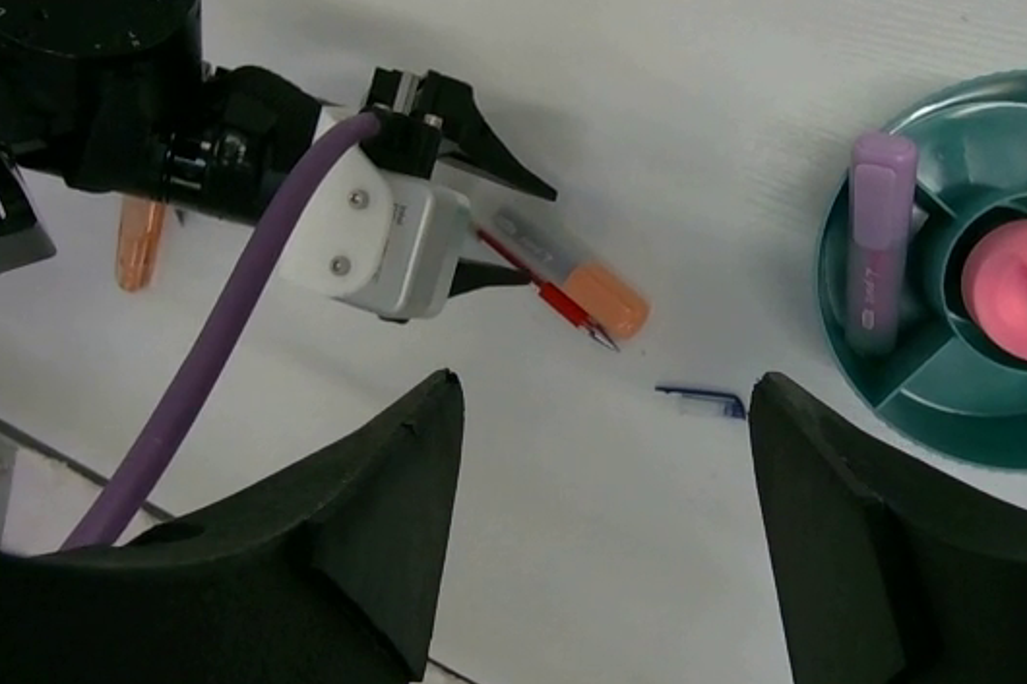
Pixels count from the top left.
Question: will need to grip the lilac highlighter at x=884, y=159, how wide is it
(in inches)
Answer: Roughly 0.9 inches.

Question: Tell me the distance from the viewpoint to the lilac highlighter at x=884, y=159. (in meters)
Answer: Roughly 0.268 meters.

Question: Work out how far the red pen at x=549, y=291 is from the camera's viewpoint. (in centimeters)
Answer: Roughly 42.2 centimeters.

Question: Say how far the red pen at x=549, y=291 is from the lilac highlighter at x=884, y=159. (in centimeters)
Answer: Roughly 20.9 centimeters.

